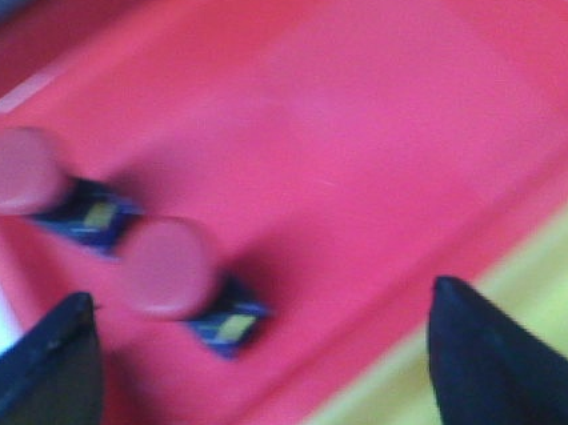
depth of the spot at pixel [459, 377]: 10 cm.
the spot at pixel [328, 136] camera depth: 33 cm.
the spot at pixel [100, 256] to the spot at pixel [328, 136] dist: 13 cm.
spatial distance the spot at pixel [311, 252] to the spot at pixel [546, 55]: 15 cm.
3D distance between the spot at pixel [335, 65] and the spot at pixel [560, 315]: 16 cm.
the spot at pixel [311, 252] range from camera: 31 cm.
